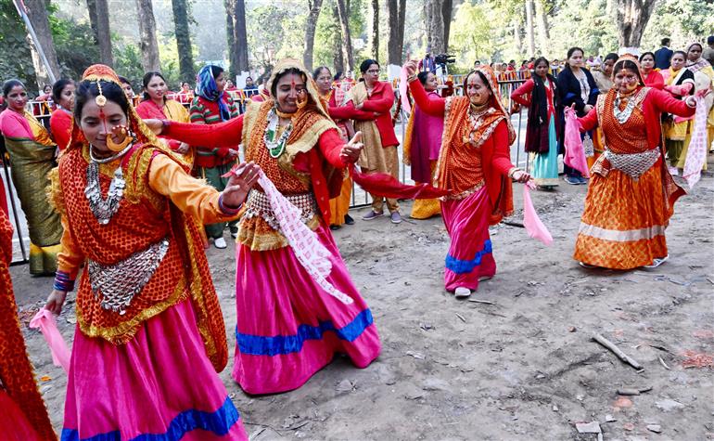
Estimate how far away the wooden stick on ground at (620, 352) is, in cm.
378.1
